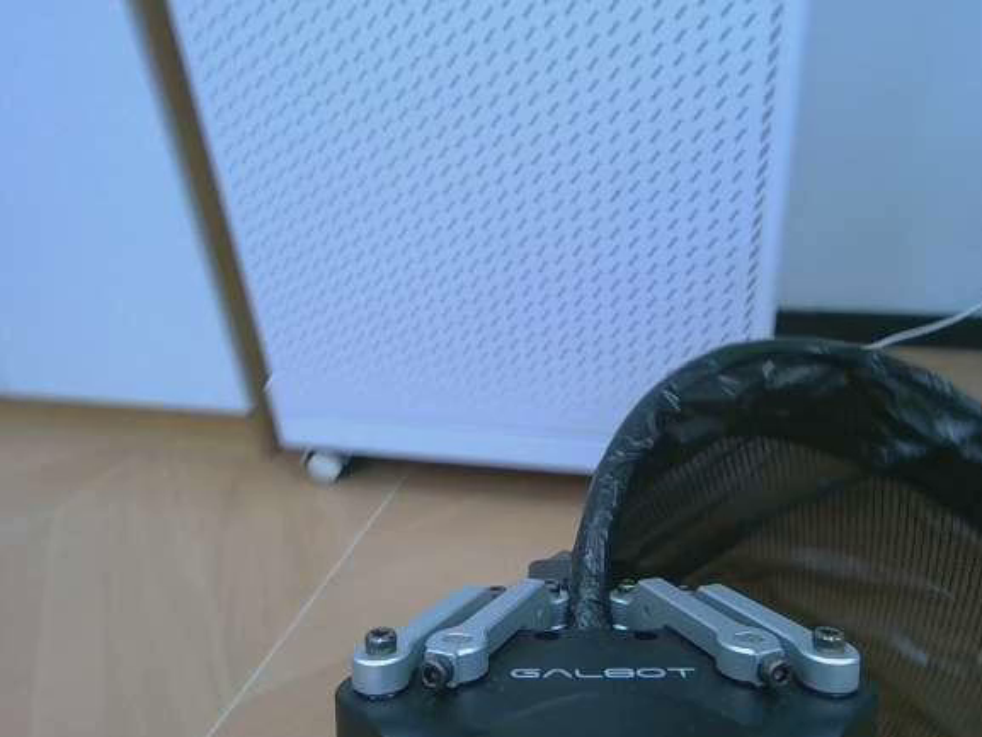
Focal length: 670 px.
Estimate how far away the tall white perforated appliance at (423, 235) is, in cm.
66.4
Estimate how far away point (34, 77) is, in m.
0.687
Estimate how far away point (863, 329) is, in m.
1.097
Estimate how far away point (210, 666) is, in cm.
58.9
